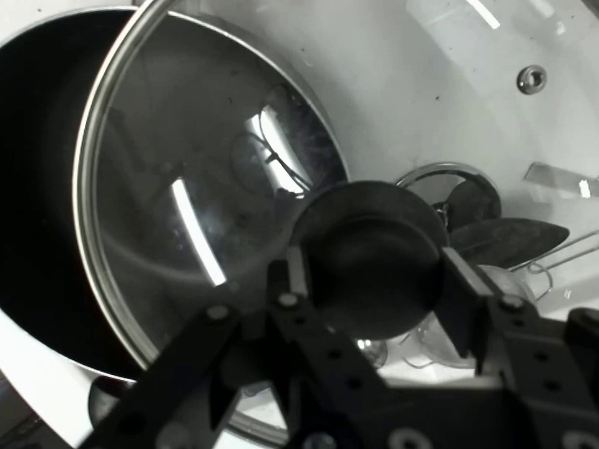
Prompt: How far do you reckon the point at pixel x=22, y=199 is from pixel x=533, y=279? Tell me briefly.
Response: roughly 40.7 cm

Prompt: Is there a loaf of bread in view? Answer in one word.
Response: No

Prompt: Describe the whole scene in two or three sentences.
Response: A black gripper is at a dark, round, cup-like object above a pale, shiny surface that looks like a basin. A large clear lid with a metal rim leans across a big dark round vessel on the left. On the right are some shiny and clear items, a dark pointed object and thin metal wires.

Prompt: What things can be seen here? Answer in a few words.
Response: Glass lid, dark round vessel, dark cup-like object, clear glassware, gripper

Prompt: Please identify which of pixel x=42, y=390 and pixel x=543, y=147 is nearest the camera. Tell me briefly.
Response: Going with pixel x=543, y=147.

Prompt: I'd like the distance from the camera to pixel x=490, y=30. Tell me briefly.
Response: It's 31.5 cm away.

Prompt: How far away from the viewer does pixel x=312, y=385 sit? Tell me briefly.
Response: It's about 9.4 cm away.

